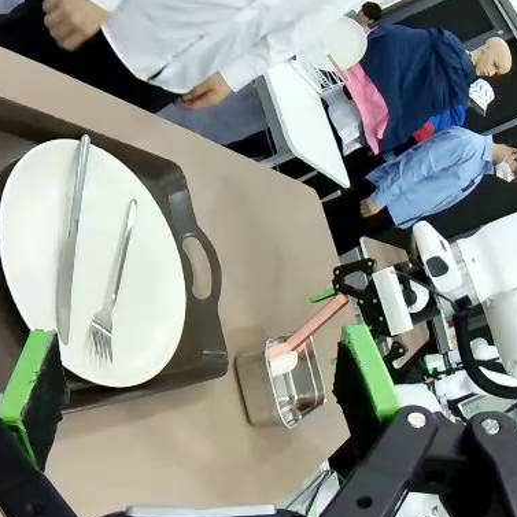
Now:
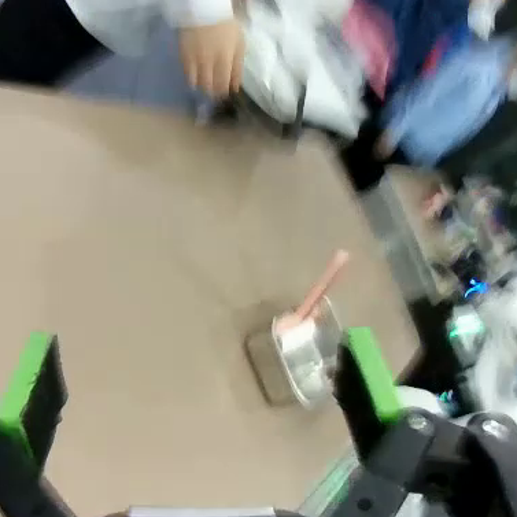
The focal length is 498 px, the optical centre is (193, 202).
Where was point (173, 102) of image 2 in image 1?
hidden
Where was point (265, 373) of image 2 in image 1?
[252, 393]
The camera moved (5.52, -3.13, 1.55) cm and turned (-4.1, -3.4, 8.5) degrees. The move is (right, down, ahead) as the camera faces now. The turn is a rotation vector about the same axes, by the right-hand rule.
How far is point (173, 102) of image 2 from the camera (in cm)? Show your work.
Same point in image 1: hidden, so can't triangulate
Depth ≈ 240.8 cm
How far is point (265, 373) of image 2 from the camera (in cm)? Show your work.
Same point in image 1: (252, 393)
Lens distortion: too large to triangulate
Depth ≈ 61.4 cm
